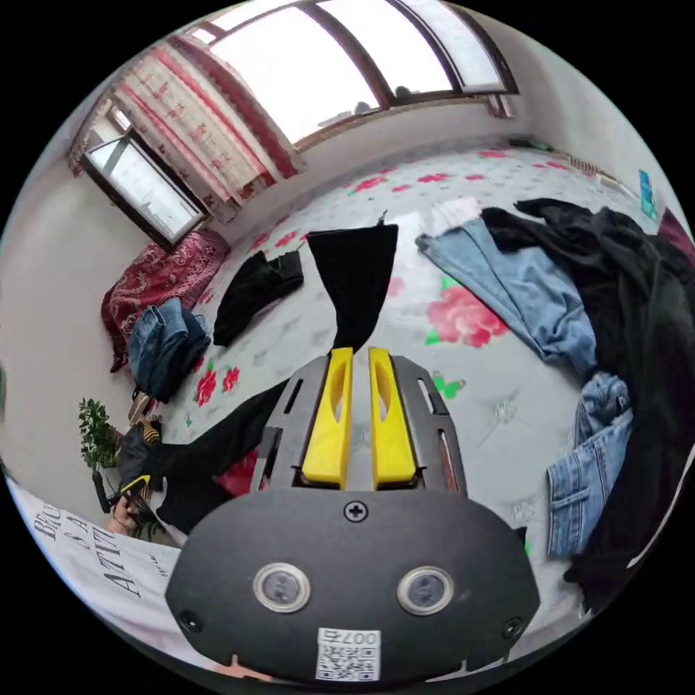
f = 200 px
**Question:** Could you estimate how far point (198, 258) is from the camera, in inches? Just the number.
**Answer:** 43.8

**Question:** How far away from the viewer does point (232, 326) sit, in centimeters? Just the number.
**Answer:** 53.9

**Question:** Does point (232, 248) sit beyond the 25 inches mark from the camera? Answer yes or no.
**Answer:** yes

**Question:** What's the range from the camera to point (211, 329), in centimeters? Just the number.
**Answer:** 71.2

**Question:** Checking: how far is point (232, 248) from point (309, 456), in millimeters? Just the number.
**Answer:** 1771

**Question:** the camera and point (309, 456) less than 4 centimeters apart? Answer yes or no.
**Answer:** no

